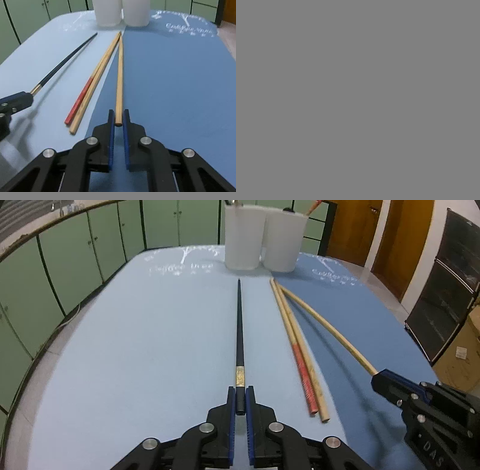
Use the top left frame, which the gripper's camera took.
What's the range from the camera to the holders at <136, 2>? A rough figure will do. 27 cm
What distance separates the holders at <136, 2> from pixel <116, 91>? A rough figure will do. 23 cm
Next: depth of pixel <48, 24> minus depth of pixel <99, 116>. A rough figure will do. 25 cm
